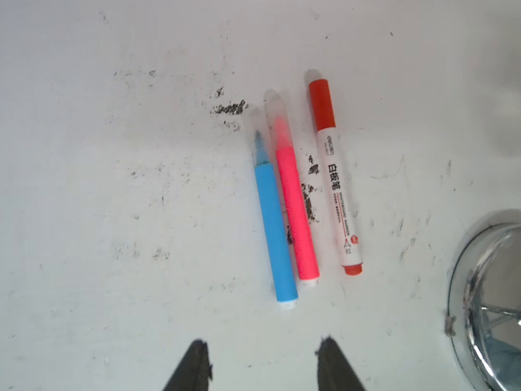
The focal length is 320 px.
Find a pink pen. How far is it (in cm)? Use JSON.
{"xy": [309, 272], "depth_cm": 23.2}
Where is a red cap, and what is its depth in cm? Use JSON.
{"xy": [321, 106], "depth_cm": 25.7}
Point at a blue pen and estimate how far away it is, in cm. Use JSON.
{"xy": [270, 204], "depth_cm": 23.7}
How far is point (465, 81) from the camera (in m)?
0.312
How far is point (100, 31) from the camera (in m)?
0.243
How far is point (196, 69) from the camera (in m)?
0.254
